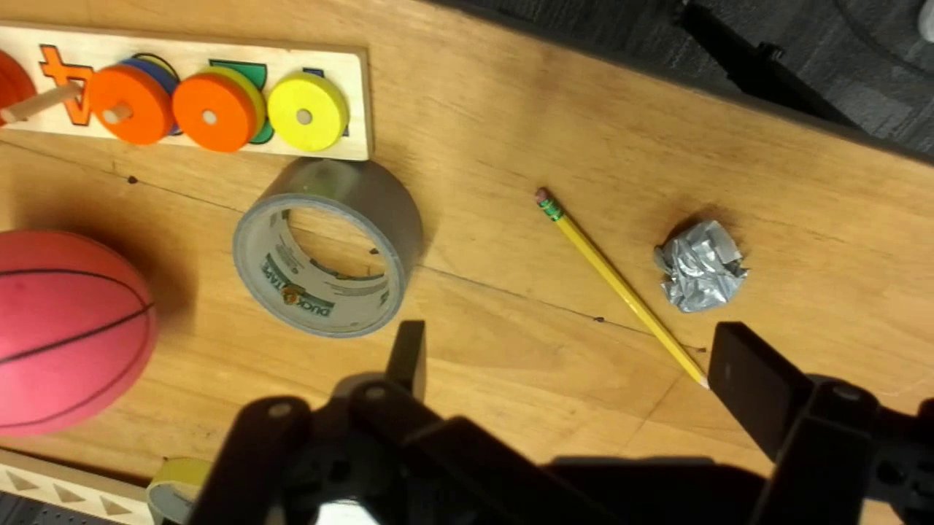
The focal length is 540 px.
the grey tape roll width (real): 87 mm
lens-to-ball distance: 270 mm
